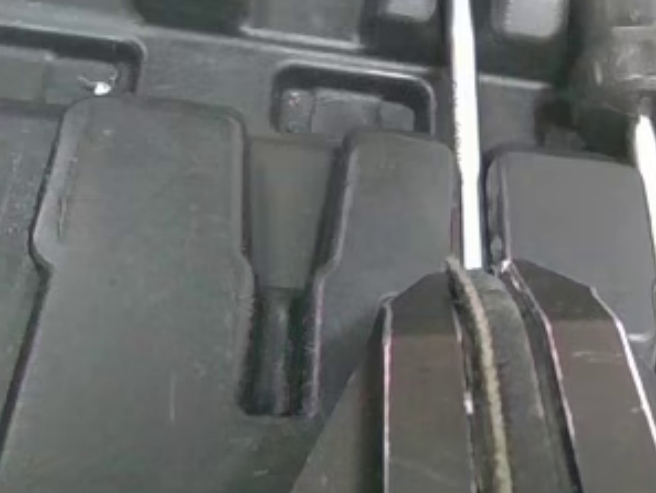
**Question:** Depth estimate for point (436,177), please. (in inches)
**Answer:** 4.6 in

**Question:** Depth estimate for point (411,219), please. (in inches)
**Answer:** 4.4 in

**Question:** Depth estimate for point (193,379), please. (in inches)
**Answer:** 4.0 in

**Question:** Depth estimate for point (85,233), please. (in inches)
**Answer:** 4.2 in

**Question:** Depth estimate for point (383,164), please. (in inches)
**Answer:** 4.6 in

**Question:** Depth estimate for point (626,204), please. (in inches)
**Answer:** 4.6 in

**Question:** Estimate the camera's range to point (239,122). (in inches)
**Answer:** 4.6 in

